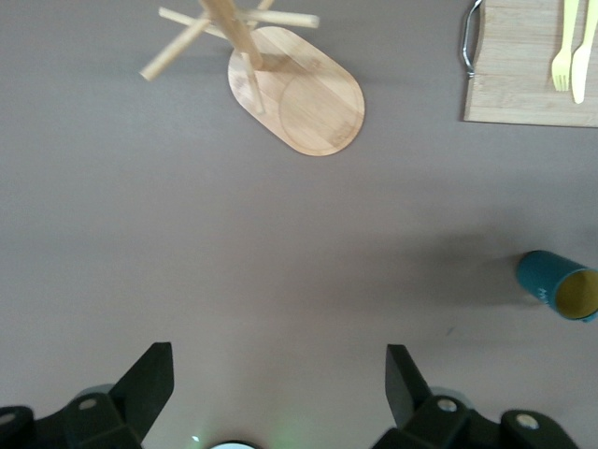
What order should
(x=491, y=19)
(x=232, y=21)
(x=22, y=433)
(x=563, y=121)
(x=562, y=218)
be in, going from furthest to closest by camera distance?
(x=562, y=218) > (x=563, y=121) > (x=491, y=19) > (x=232, y=21) > (x=22, y=433)

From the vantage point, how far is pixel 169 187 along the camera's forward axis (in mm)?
586

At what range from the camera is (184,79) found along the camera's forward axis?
0.55m

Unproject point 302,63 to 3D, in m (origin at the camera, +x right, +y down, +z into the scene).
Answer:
(0.000, -0.244, 0.532)

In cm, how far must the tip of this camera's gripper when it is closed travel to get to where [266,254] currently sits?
45.1

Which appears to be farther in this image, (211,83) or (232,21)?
(211,83)

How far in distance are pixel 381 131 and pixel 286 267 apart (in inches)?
10.61

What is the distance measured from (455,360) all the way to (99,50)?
2.575 ft

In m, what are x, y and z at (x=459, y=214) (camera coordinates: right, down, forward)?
(0.260, -0.023, 0.596)

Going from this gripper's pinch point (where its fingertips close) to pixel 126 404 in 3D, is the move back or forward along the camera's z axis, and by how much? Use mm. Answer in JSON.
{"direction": "back", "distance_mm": 49}

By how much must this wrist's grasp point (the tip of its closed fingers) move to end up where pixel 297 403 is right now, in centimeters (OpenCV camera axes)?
(0.2, 26.8, 51.6)

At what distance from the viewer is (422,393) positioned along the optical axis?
0.12 metres

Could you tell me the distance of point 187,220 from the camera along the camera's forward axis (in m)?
0.60

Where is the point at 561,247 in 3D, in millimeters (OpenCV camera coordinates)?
(439, 32, 609)

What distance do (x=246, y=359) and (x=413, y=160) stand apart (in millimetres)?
453

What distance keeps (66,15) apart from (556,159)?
0.78 m

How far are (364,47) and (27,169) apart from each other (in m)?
0.57

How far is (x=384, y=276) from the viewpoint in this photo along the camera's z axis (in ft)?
2.04

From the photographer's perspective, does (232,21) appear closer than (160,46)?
Yes

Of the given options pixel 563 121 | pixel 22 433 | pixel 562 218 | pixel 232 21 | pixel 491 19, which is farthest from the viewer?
pixel 562 218

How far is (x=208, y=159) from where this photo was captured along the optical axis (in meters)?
0.58

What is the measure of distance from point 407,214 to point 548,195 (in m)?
0.23

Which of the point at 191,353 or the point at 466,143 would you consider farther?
the point at 191,353

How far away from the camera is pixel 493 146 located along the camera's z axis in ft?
1.87

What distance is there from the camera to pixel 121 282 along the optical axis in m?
0.62

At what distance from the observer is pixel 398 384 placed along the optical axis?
0.13 m

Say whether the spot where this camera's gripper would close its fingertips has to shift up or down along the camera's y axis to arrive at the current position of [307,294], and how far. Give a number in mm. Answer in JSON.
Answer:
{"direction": "down", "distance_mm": 51}
